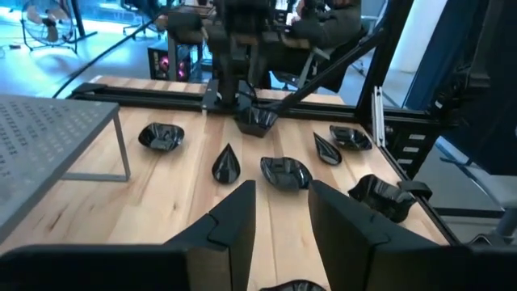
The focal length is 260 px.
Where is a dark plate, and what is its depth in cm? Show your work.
Position in the image: (160, 137)
Edges: (140, 134), (182, 139)
Apparent size = sqrt((182 - 140)^2 + (139 - 134)^2) = 42 px
Real size: about 8.0 cm
Distance from the camera = focal length * real size / apparent size = 260 * 8.0 / 42 = 49.5 cm
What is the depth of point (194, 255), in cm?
3.6
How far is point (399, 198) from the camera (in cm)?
41.7
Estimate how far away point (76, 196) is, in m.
0.396
